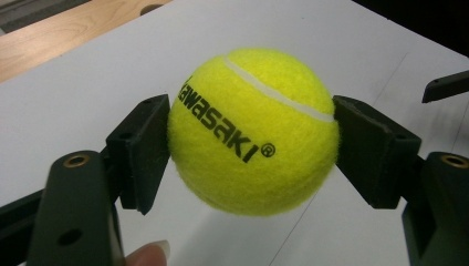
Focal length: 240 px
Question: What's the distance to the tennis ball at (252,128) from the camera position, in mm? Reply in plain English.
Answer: The tennis ball at (252,128) appears at a camera distance of 83 mm.

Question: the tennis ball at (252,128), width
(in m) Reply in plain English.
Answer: The real-world width of the tennis ball at (252,128) is close to 0.067 m.

